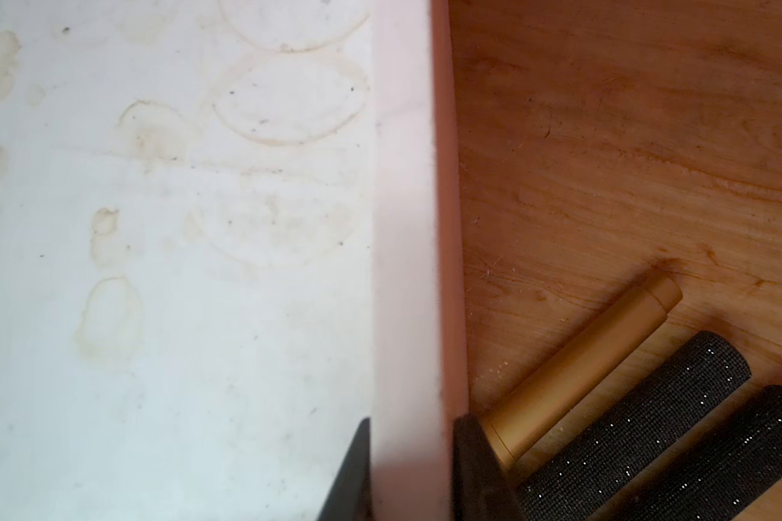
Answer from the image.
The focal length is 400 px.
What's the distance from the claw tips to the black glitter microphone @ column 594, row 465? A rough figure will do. The black glitter microphone @ column 594, row 465 is 27 cm away.
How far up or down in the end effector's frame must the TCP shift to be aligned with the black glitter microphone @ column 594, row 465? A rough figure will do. Go 20 cm down.
